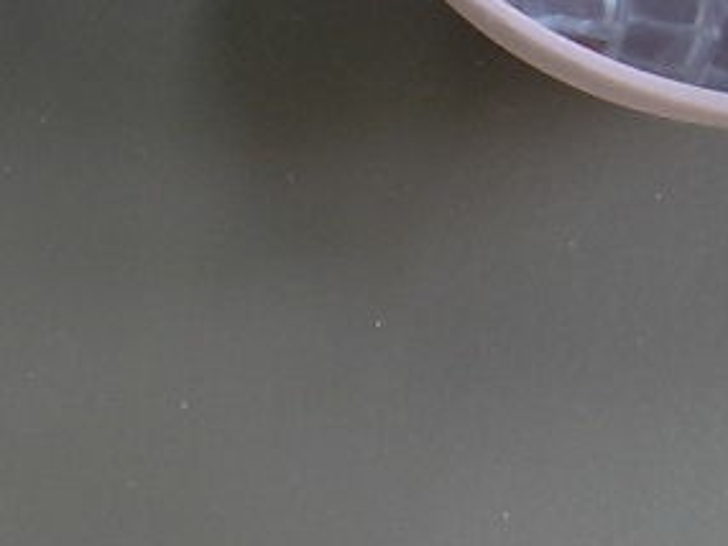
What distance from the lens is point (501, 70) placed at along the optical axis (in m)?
0.31

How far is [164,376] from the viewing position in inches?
11.85

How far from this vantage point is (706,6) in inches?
10.14

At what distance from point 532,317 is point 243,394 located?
7.5 centimetres

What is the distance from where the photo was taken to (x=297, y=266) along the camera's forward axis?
30.3 cm

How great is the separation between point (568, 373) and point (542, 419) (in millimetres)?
13

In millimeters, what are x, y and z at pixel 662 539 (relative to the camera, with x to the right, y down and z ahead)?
(74, 66, 292)

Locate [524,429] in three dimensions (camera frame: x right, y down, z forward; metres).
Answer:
(0.040, 0.039, 0.296)

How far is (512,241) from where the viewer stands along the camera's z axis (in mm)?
302

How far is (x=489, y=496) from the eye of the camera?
11.61 inches

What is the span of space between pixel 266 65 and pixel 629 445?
133mm

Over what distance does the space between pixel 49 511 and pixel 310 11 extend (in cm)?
14.6

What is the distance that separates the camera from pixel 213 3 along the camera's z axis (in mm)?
311

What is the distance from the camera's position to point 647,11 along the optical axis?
258 millimetres

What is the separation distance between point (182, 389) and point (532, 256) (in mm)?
95

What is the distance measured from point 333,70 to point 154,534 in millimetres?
128

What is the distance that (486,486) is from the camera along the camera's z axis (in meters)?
0.29

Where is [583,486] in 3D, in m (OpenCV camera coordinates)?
(0.055, 0.053, 0.294)
